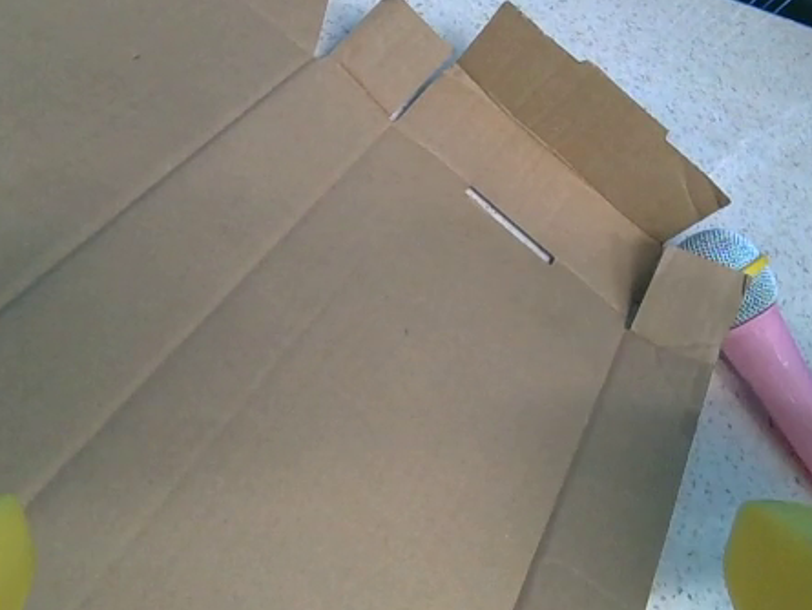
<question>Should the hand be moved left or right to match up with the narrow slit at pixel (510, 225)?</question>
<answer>right</answer>
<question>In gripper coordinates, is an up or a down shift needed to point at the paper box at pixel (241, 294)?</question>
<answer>down</answer>
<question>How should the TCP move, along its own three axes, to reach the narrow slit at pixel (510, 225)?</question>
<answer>6.8 centimeters right, 7.3 centimeters down and 27.4 centimeters forward</answer>
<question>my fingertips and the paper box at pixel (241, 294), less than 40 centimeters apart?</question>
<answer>yes</answer>
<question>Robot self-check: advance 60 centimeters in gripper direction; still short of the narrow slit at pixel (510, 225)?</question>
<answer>no</answer>
